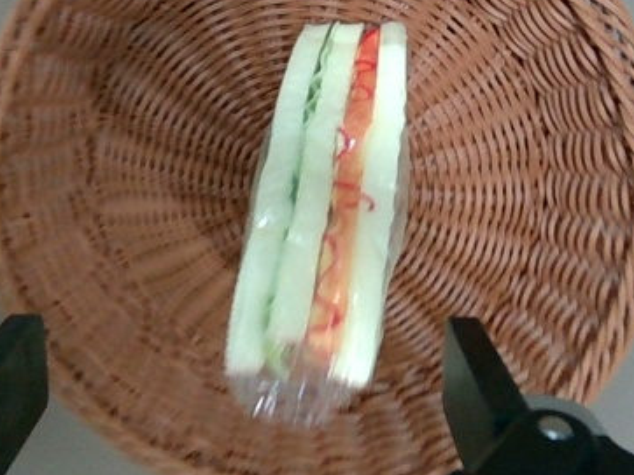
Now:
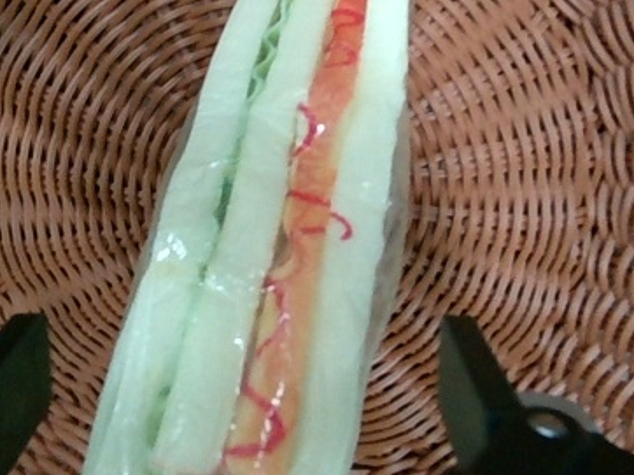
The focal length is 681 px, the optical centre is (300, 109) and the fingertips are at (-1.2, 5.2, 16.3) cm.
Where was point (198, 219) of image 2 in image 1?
[281, 201]
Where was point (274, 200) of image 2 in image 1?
[325, 188]
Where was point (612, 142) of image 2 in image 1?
[553, 141]
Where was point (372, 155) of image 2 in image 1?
[385, 158]
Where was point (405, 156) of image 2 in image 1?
[407, 158]
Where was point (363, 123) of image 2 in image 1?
[378, 138]
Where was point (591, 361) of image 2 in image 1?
[544, 295]
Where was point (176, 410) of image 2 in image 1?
[278, 308]
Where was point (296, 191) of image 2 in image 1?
[339, 182]
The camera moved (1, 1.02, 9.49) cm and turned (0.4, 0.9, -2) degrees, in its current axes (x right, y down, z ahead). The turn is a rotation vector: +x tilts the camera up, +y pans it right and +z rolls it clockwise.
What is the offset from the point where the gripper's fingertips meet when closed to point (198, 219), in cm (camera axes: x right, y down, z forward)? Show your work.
Same point in image 1: (281, 201)
Lens distortion: small
Corrected for the turn = (281, 201) rotated by (-0.4, -0.9, 2) degrees = (267, 205)
Disparity in x = 267 - 198 = 69 px
Pixels from centre = 267 - 300 = -33 px
Depth = (focal length * move right - pixels from centre * move ahead) / disparity = (681 * 1 - (-33) * 9.49) / 69 = (681 - (-313.17)) / 69 = 994.17 / 69 = 14.4 cm
Right of the camera = (x - centre x) * depth / focal length = (198 - 300) * 14.4 / 681 = -2.2 cm
Down from the camera = (y - centre y) * depth / focal length = (219 - 109) * 14.4 / 681 = 2.3 cm
From the fingertips = (right, down, depth) - fingertips = (-2.2, 2.3, 14.4) - (-1.2, 5.2, 16.3) = (-1.0, -2.9, -1.9) cm
Between the fingers? no
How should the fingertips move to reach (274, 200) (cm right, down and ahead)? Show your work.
Same point in image 1: (325, 188)
Lens distortion: small
Corrected for the turn = (325, 188) rotated by (-0.4, -0.9, 2) degrees = (311, 193)
Disparity in x = 311 - 274 = 37 px
Pixels from centre = 311 - 300 = 11 px
Depth = (focal length * move right - pixels from centre * move ahead) / disparity = (681 * 1 - 11 * 9.49) / 37 = (681 - 104.39) / 37 = 576.61 / 37 = 15.6 cm
Right of the camera = (x - centre x) * depth / focal length = (274 - 300) * 15.6 / 681 = -0.6 cm
Down from the camera = (y - centre y) * depth / focal length = (200 - 109) * 15.6 / 681 = 2.1 cm
From the fingertips = (right, down, depth) - fingertips = (-0.6, 2.1, 15.6) - (-1.2, 5.2, 16.3) = (0.6, -3.1, -0.7) cm
Between the fingers? no
